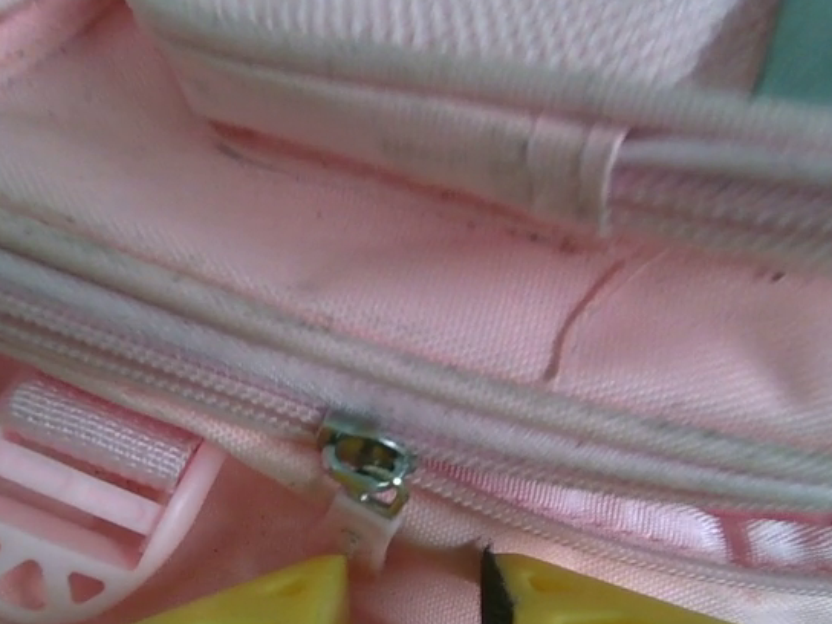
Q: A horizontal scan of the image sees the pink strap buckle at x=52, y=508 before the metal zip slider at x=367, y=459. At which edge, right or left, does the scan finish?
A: right
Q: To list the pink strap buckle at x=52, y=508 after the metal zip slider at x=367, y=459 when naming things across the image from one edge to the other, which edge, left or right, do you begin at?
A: right
